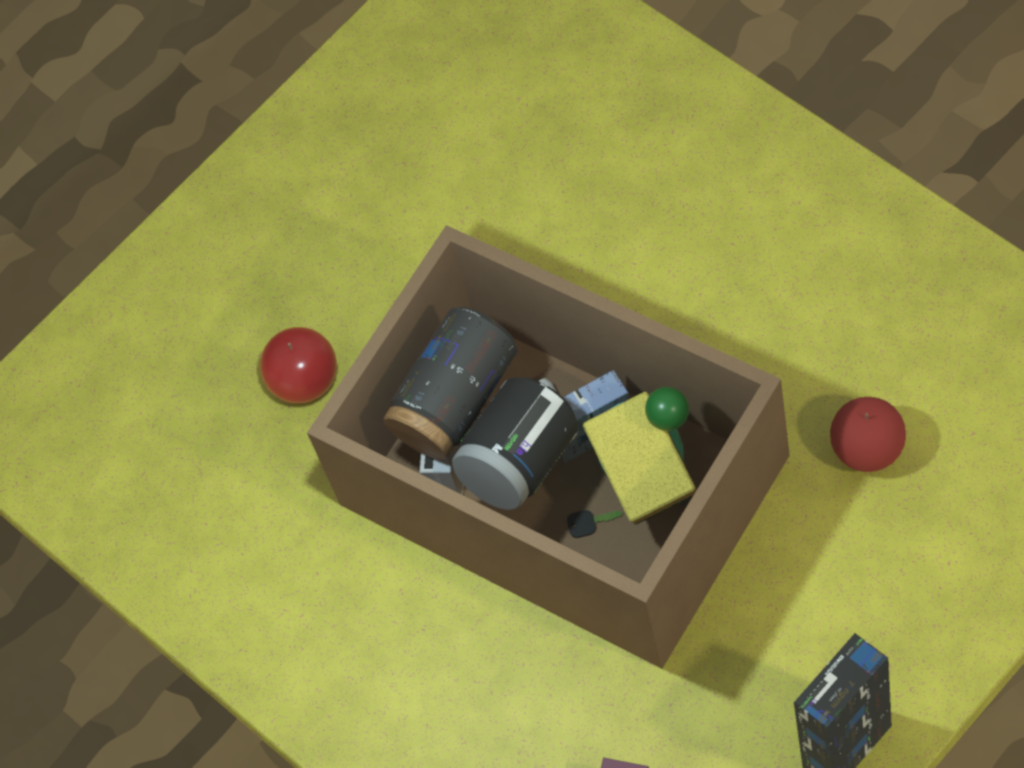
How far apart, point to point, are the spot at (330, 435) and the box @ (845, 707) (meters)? Around 0.57 m.
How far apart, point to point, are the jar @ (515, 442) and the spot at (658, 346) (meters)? Around 0.17 m.
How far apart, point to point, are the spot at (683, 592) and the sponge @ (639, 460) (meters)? Around 0.14 m.
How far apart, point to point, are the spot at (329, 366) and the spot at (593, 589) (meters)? Around 0.42 m.
